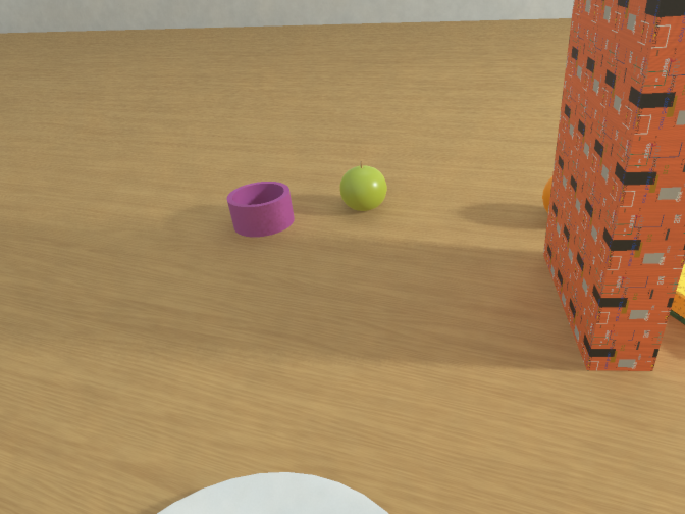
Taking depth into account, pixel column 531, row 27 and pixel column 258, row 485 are 2.398 m apart.
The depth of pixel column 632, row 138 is 0.337 m.
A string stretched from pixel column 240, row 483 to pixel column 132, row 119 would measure 1.247 m.
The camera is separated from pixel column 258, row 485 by 0.373 m.
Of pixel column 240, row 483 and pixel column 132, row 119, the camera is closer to pixel column 240, row 483.
